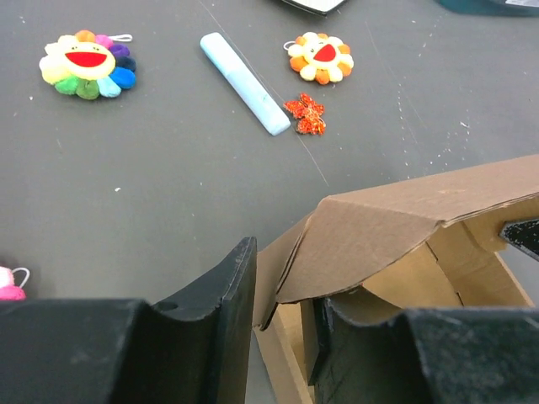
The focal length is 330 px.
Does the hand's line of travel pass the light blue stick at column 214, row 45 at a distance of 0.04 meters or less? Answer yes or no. No
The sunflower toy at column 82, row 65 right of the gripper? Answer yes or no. No
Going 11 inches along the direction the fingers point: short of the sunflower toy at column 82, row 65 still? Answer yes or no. No
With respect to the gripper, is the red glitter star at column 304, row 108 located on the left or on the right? Right
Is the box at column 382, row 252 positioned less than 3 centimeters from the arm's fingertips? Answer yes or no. No
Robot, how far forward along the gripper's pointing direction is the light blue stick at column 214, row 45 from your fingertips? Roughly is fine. 0.23 meters
